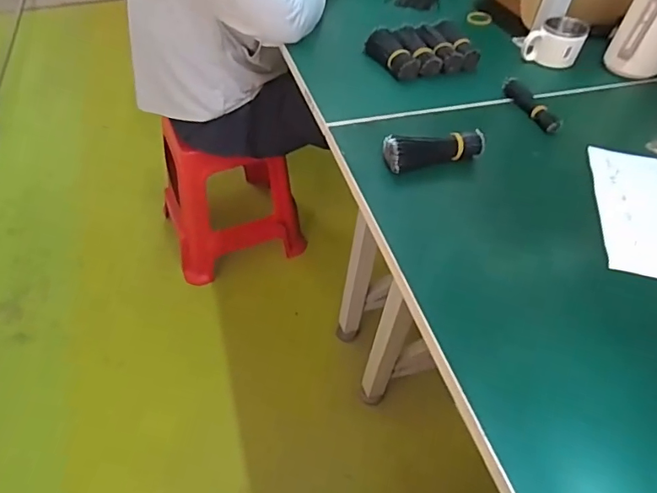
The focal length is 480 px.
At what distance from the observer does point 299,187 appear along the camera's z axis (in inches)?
56.81

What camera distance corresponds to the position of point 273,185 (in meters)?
1.306

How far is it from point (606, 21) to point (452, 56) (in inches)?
12.62

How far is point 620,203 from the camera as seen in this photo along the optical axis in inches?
24.45

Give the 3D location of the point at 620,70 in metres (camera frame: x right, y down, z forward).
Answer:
(0.451, -0.280, 0.811)

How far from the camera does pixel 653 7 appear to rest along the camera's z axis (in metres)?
0.737

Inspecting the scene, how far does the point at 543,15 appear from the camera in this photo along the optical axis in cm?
84.7

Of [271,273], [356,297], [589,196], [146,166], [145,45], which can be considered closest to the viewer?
[589,196]

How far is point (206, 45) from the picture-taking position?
905 millimetres

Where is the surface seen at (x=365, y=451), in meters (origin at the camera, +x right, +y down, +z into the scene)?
(0.077, 0.479, 1.170)

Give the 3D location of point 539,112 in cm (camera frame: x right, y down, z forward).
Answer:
(28.7, -18.9, 70.6)

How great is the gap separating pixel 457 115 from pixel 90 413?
2.994 feet

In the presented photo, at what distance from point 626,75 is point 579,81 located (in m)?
0.072

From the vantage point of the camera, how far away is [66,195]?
1568mm

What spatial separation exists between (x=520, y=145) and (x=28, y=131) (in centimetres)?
184.6

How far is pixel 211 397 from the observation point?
1.164m

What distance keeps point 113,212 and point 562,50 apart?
4.252 ft

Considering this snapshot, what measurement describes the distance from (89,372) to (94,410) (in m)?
0.125

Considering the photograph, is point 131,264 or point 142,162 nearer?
point 131,264

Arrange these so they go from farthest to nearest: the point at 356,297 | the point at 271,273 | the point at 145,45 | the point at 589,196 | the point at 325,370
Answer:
the point at 271,273 > the point at 325,370 > the point at 356,297 > the point at 145,45 > the point at 589,196

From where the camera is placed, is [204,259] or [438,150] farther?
[204,259]

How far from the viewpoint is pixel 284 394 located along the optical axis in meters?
1.269

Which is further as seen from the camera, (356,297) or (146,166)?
(146,166)
